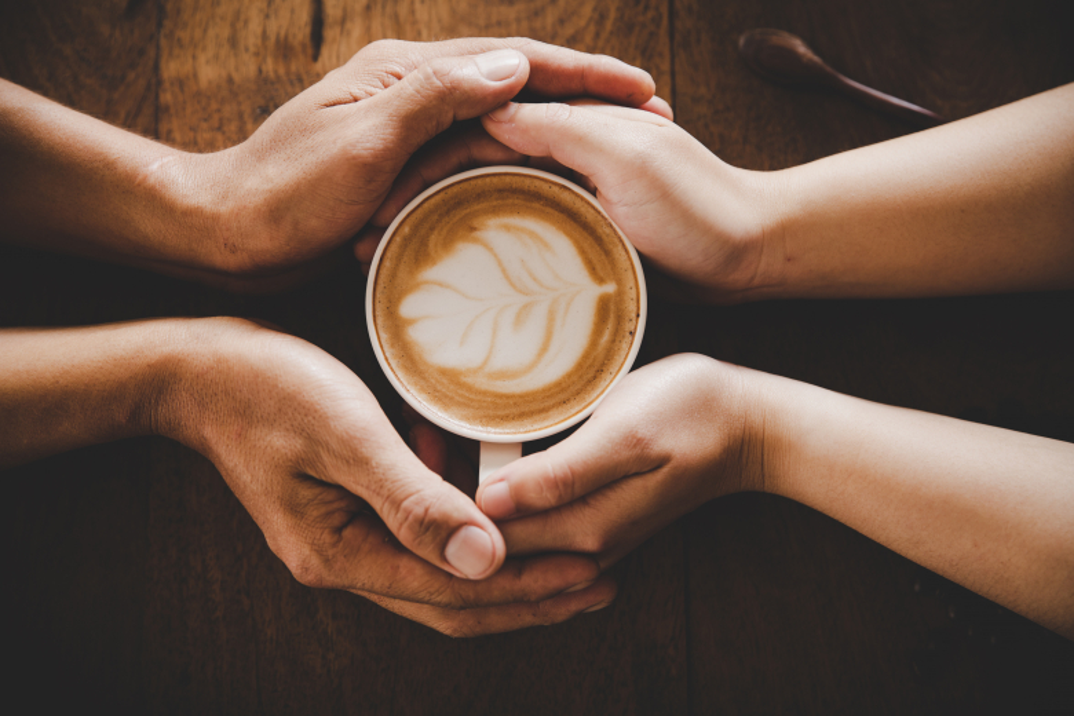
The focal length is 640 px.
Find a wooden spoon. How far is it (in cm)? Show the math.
Pixel: (815, 72)
Endpoints: (738, 39), (942, 121)
Span in pixels = √((942 − 738)² + (121 − 39)²) = 220 px
Actual span ≈ 9.2 cm
Depth = focal length × actual span ÷ span in pixels = 640 × 9.2 ÷ 220 = 26.8 cm
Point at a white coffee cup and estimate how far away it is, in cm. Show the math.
Pixel: (500, 442)
Endpoints: (483, 481), (508, 167)
Span in pixels = √((508 − 483)² + (481 − 167)²) = 315 px
Actual span ≈ 10.5 cm
Depth = focal length × actual span ÷ span in pixels = 640 × 10.5 ÷ 315 = 21.3 cm
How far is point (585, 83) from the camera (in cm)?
24.3
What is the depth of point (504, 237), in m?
0.235
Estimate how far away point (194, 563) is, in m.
0.260
